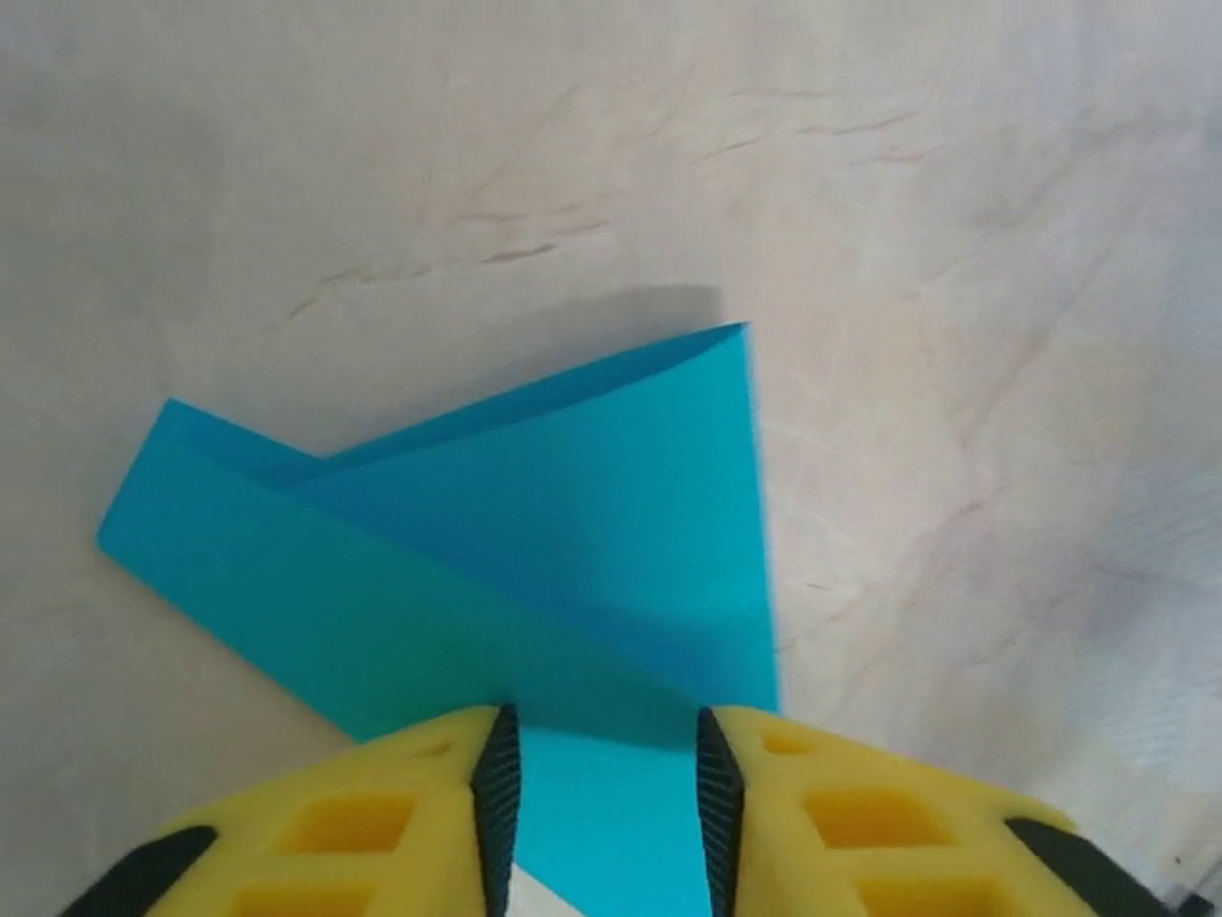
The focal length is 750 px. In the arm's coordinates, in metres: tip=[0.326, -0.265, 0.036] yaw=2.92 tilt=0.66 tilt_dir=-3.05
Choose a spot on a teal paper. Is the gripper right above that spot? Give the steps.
Teal paper: at (545, 549)
Spot straight below the gripper: (562, 708)
Gap right in the image ≈ -0.001 m
Gap up in the image ≈ 0.022 m
Image right, in the arm's axes = (cos(yaw), sin(yaw)) = (cos(2.92), sin(2.92)) = (-0.976, 0.220)
Image up, in the arm's axes = (-sin(yaw), cos(yaw)) = (-0.220, -0.976)
Move = gap right × image right + gap up × image up = -0.001 × (-0.976, 0.220) + 0.022 × (-0.220, -0.976) = (-0.004, -0.022) m
Target = tip + move = (0.326, -0.265) + (-0.004, -0.022) = (0.322, -0.287) m
Length of the move = √((-0.004)² + (-0.022)²) = 0.022 m
Lined up (within 0.02 m)? 0.022 ≥ 0.02, so no
